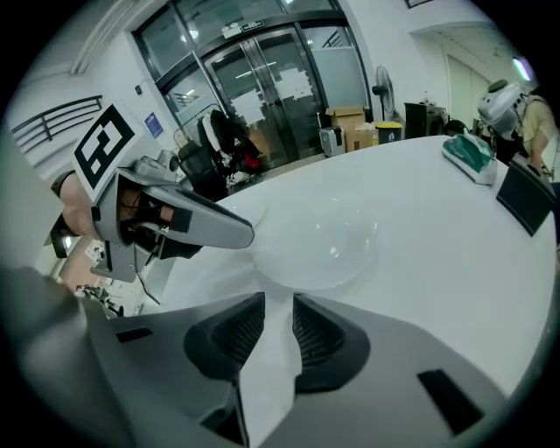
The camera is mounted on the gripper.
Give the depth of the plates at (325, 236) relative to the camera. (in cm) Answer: 19.3 centimeters from the camera.
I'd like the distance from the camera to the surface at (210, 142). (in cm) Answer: 168.3 centimeters from the camera.
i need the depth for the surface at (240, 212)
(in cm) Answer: I'd estimate 31.8 centimeters.
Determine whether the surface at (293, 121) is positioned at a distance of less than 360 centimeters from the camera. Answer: Yes
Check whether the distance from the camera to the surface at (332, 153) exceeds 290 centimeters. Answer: No
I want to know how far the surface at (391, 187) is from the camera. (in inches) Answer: Maybe 8.2 inches.
